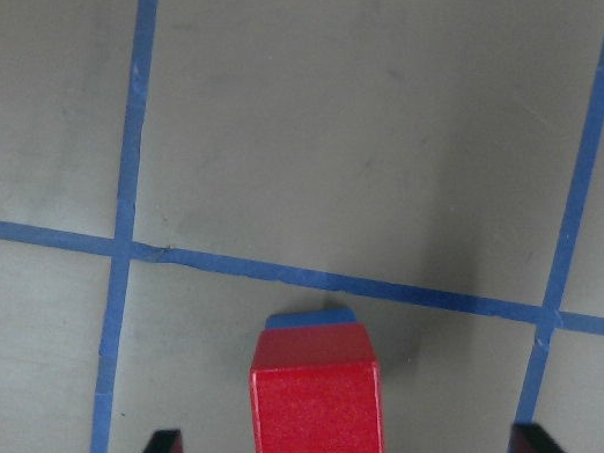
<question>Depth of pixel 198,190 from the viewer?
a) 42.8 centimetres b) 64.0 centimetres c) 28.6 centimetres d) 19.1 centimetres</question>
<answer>c) 28.6 centimetres</answer>
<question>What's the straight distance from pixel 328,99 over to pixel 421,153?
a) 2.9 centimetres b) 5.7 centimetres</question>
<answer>b) 5.7 centimetres</answer>
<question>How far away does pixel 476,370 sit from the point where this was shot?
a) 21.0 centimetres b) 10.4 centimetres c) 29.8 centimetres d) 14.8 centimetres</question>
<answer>c) 29.8 centimetres</answer>
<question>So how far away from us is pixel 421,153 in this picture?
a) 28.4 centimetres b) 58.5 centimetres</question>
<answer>a) 28.4 centimetres</answer>
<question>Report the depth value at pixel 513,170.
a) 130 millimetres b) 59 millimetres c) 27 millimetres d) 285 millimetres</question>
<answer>d) 285 millimetres</answer>
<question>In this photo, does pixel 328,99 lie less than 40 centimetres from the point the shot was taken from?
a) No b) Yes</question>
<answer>b) Yes</answer>
